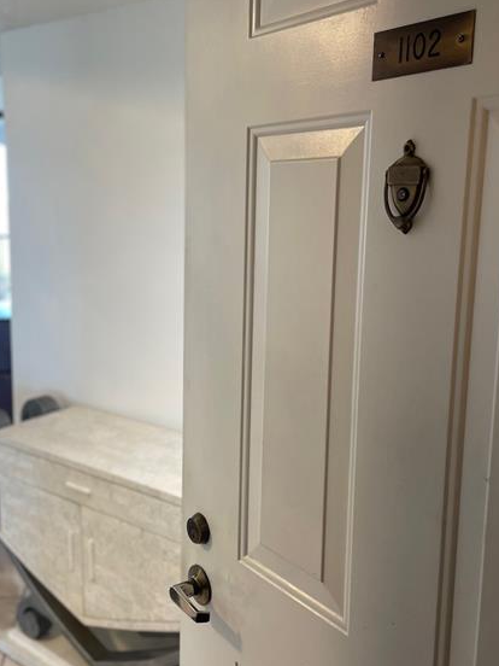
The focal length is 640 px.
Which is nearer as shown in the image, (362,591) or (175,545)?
(362,591)

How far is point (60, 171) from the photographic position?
96.8 inches

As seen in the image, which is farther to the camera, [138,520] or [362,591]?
[138,520]

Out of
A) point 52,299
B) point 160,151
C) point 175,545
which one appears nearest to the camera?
point 175,545

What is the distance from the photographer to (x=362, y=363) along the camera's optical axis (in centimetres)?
77

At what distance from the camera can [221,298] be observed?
973 mm

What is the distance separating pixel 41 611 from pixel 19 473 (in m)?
0.53

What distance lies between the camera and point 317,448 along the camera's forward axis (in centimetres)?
85

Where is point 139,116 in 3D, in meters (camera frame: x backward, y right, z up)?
(-2.20, -0.38, 0.75)

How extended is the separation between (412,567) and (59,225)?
210 centimetres

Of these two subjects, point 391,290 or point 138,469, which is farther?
point 138,469

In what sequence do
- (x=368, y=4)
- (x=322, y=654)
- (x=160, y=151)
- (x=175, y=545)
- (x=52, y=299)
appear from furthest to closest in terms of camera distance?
(x=52, y=299) → (x=160, y=151) → (x=175, y=545) → (x=322, y=654) → (x=368, y=4)

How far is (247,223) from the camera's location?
0.91 metres

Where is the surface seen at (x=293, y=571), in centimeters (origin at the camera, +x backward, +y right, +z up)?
(-91, 6, -33)

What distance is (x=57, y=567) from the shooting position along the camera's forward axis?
2.07 metres

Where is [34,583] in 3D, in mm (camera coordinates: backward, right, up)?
(-2244, -755, -876)

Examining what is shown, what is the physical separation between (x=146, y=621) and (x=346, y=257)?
4.85 feet

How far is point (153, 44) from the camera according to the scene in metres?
2.10

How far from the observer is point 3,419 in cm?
250

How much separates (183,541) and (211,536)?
97mm

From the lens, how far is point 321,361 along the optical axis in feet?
2.71

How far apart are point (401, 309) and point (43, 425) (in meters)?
1.87

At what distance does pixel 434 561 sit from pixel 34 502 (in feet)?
5.55
